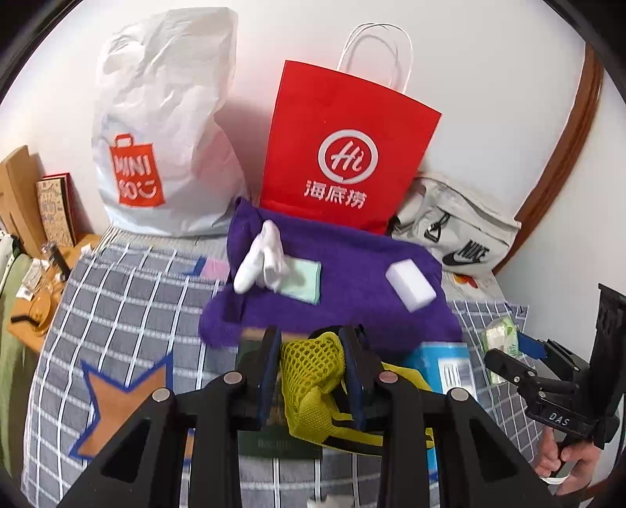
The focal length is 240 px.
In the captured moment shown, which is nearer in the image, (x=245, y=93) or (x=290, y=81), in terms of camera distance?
(x=290, y=81)

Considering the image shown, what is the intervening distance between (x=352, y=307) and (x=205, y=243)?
24.1 cm

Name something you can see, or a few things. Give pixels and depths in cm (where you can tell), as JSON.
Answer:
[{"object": "dark green box", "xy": [277, 446], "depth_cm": 15.2}, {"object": "yellow mesh bag", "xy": [313, 375]}, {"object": "white sponge", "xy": [411, 283], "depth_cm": 35.8}, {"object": "white Miniso bag", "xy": [164, 129], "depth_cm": 18.7}, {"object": "purple towel", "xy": [352, 281], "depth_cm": 36.6}, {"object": "red paper bag", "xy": [344, 148], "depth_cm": 29.9}]

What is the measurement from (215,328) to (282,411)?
113 millimetres

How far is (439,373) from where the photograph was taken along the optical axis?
23.3 cm

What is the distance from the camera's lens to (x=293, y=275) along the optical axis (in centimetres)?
33.4

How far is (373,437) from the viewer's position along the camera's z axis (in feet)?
0.30

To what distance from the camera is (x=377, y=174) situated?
32.9 centimetres

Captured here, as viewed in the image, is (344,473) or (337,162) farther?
(337,162)

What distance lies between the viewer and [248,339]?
8.28 inches

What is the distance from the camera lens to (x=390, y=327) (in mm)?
329

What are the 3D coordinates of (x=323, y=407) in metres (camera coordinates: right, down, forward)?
(0.006, 0.058, 0.091)

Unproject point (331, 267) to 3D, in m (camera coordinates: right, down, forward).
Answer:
(0.035, -0.007, 0.375)

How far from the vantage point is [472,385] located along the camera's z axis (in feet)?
0.75

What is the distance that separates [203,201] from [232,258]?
89mm

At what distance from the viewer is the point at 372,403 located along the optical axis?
6.9 cm

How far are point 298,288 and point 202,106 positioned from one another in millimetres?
256

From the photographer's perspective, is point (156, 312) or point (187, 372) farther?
point (156, 312)
